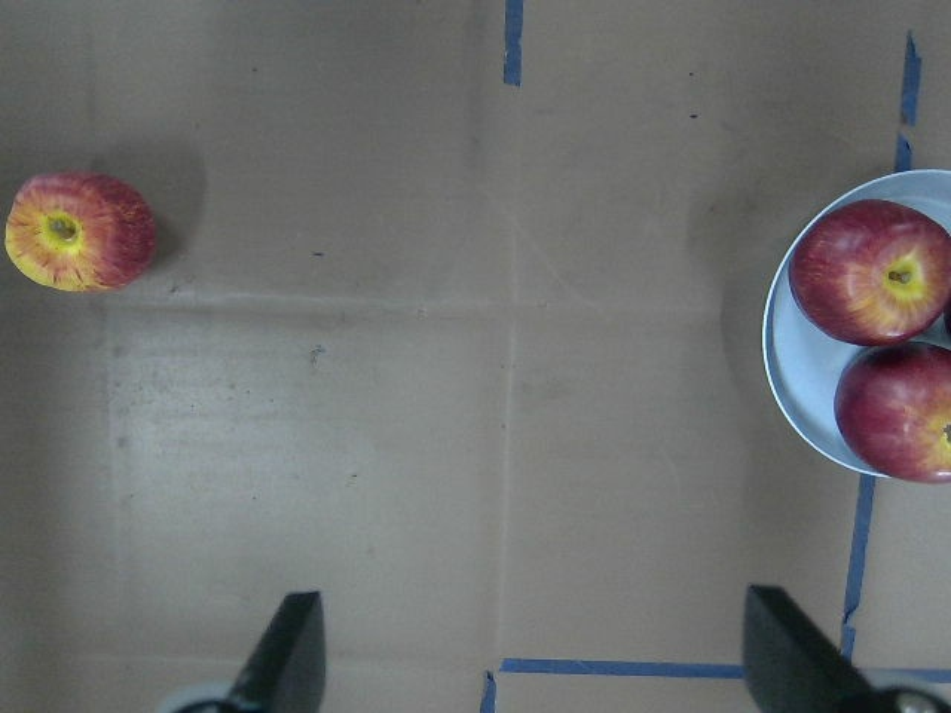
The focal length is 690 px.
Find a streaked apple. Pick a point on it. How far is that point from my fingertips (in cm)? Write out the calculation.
Where the fingertips would meet: pixel (529, 607), depth ≈ 16.0 cm
Streaked apple: pixel (80, 229), depth ≈ 36.4 cm
Forward = object depth - fingertip depth = 36.4 - 16.0 = 20.4 cm
Right of the fingertips ≈ -22.2 cm
Down from the fingertips ≈ -12.6 cm
Total distance = √(forward² + right² + down²) = √(20.4² + (-22.2)² + (-12.6)²) = 32.7 cm
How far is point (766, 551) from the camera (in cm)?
45.1
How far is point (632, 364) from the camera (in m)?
0.43
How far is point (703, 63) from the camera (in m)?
0.40
